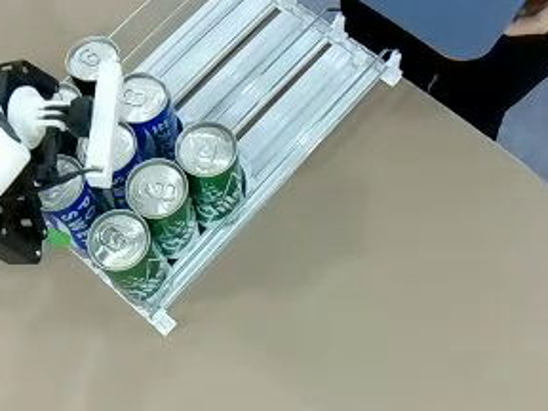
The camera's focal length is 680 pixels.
[request] Give your best guess for how wide the green can seen at <156, 189> is. Answer in centimetres. Tell me briefly.
[reply] About 4 centimetres across.
